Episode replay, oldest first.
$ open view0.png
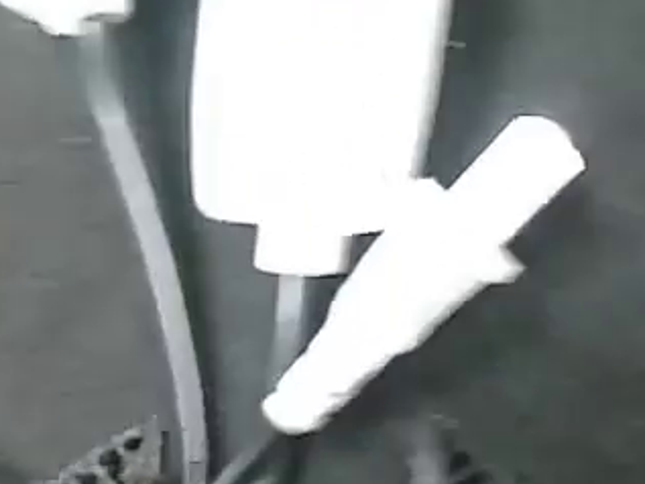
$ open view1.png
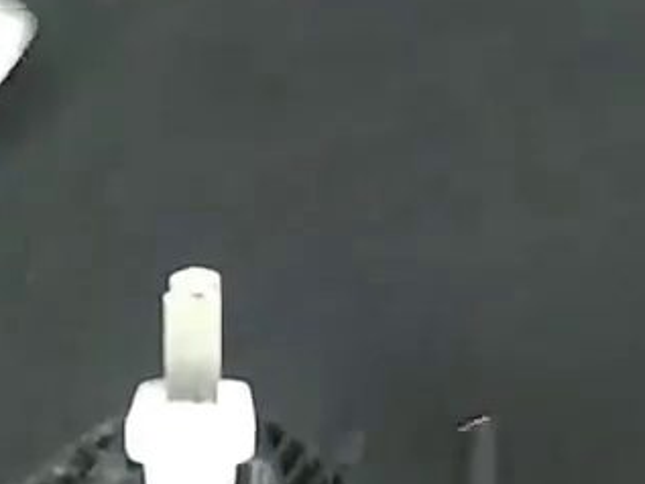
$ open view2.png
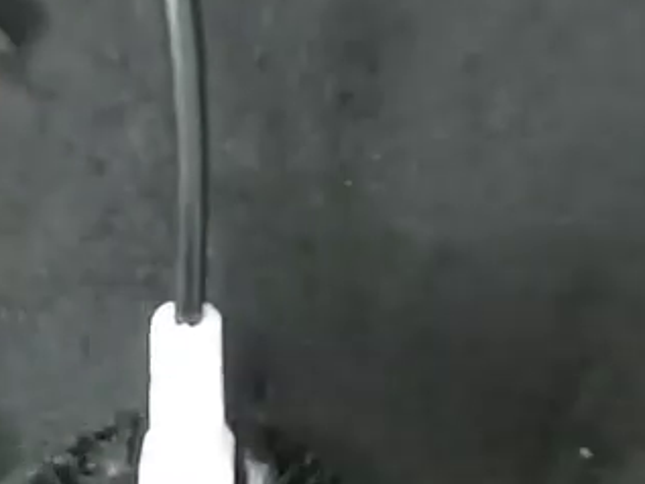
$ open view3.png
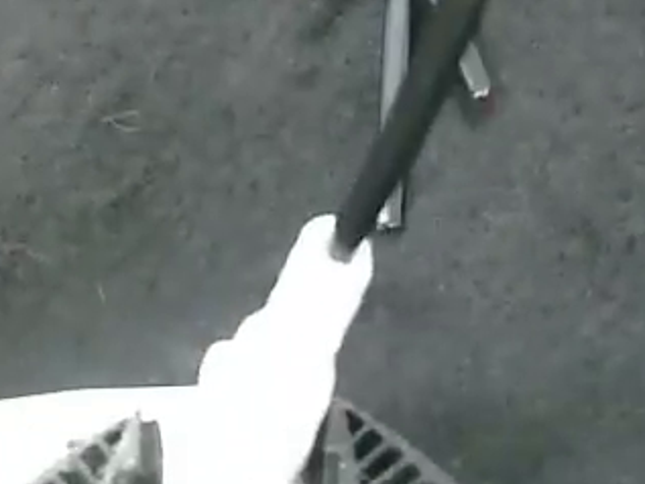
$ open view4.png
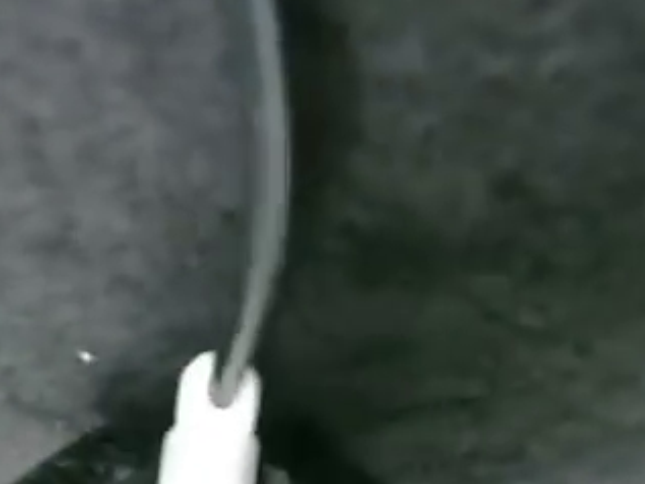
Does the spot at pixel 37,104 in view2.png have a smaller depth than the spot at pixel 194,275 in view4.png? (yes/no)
no
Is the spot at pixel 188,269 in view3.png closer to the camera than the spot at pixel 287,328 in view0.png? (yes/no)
no
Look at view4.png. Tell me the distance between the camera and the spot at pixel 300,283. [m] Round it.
0.08 metres
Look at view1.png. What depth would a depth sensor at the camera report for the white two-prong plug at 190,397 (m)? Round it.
0.12 metres
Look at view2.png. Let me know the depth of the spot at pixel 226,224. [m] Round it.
0.12 metres
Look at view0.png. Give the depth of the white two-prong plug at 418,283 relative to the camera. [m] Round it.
0.13 metres
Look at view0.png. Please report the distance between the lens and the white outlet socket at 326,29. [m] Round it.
0.13 metres
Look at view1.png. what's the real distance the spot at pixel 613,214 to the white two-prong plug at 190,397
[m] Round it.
0.17 metres
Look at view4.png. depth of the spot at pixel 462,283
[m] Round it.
0.08 metres
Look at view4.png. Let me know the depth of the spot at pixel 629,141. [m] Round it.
0.06 metres
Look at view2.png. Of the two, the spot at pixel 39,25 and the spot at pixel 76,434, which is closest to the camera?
the spot at pixel 39,25
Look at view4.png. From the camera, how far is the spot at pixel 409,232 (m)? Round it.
0.07 metres
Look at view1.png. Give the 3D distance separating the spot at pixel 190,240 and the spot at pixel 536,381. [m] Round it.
0.11 metres
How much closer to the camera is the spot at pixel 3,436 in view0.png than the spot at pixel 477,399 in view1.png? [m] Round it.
0.11 metres
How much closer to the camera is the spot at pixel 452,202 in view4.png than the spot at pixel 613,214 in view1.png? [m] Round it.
0.18 metres
